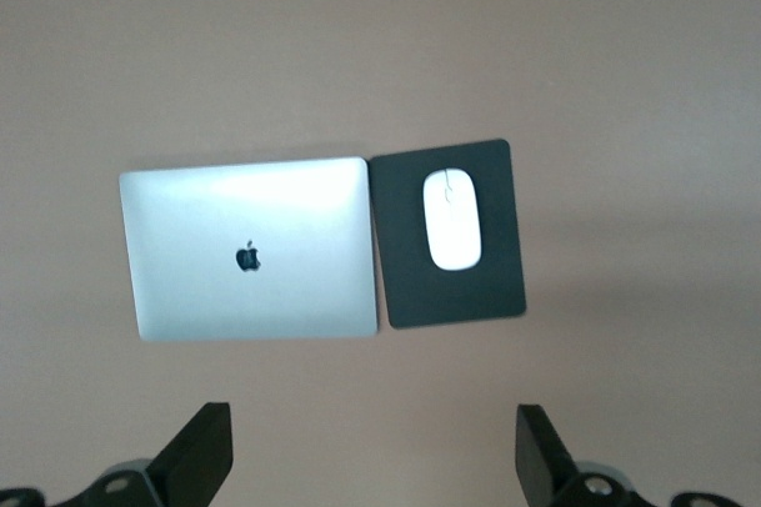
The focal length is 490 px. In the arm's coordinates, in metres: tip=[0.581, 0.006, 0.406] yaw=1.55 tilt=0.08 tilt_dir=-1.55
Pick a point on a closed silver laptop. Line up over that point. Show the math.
Closed silver laptop: at (250, 250)
Spot straight below the gripper: (424, 267)
Offset right in the picture ≈ -0.207 m
Offset up in the picture ≈ 0.024 m
Picture right, in the arm's axes = (cos(yaw), sin(yaw)) = (cos(1.55), sin(1.55)) = (0.021, 1.000)
Picture up, in the arm's axes = (-sin(yaw), cos(yaw)) = (-1.000, 0.021)
Move = offset right × picture right + offset up × picture up = -0.207 × (0.021, 1.000) + 0.024 × (-1.000, 0.021) = (-0.028, -0.206) m
Target = tip + move = (0.581, 0.006) + (-0.028, -0.206) = (0.553, -0.200) m
Length of the move = √((-0.028)² + (-0.206)²) = 0.208 m
Lined up before the move (within 0.02 m)? 0.208 ≥ 0.02, so no
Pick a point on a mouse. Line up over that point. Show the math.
Mouse: at (454, 219)
Spot straight below the gripper: (424, 267)
Offset right in the picture ≈ 0.035 m
Offset up in the picture ≈ 0.056 m
Picture right, in the arm's axes = (cos(yaw), sin(yaw)) = (cos(1.55), sin(1.55)) = (0.021, 1.000)
Picture up, in the arm's axes = (-sin(yaw), cos(yaw)) = (-1.000, 0.021)
Move = offset right × picture right + offset up × picture up = 0.035 × (0.021, 1.000) + 0.056 × (-1.000, 0.021) = (-0.055, 0.036) m
Target = tip + move = (0.581, 0.006) + (-0.055, 0.036) = (0.526, 0.042) m
Length of the move = √((-0.055)² + 0.036²) = 0.066 m
Lined up before the move (within 0.02 m)? 0.066 ≥ 0.02, so no
